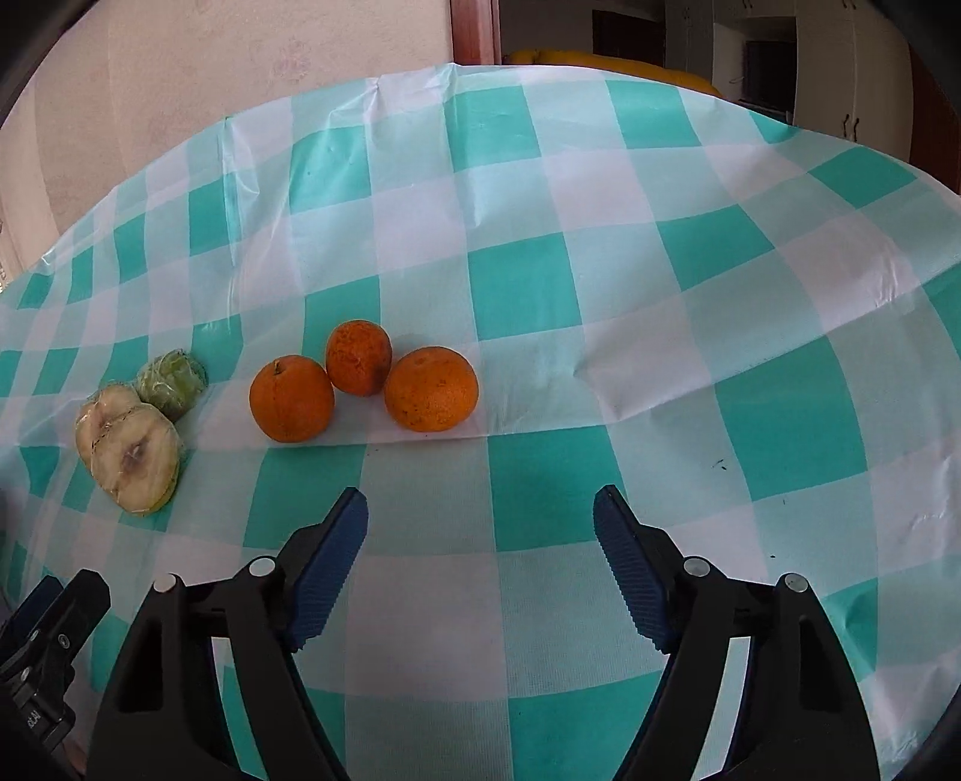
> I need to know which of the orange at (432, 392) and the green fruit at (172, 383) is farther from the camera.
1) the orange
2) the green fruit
2
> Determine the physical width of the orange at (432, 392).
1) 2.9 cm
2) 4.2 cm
2
